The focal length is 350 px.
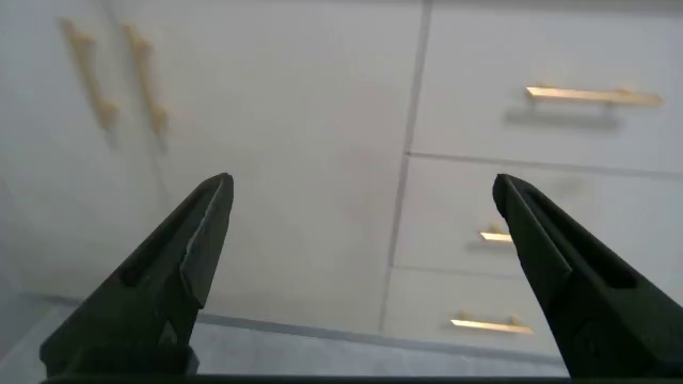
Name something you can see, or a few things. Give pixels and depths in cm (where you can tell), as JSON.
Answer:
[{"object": "drawer fronts", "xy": [555, 117]}, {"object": "door handles", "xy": [144, 80], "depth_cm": 50.8}]

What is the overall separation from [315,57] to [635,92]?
1.442 ft

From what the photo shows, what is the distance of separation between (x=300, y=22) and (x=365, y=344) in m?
0.715

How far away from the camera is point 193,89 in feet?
1.684

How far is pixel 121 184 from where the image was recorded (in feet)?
2.046

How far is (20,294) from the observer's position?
839mm

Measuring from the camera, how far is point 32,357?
0.781m

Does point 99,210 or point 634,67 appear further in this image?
point 99,210

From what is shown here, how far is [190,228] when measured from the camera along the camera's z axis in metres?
0.098

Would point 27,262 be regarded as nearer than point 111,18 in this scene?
No

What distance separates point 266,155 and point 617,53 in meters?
0.510

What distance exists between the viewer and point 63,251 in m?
0.749

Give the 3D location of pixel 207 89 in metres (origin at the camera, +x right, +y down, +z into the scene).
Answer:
(-0.192, -0.150, 0.512)

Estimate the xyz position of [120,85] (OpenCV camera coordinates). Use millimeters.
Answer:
(-324, -156, 514)

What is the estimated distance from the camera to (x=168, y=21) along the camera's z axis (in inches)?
18.05

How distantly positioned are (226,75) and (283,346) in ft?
2.062

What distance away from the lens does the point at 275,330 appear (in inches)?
33.67
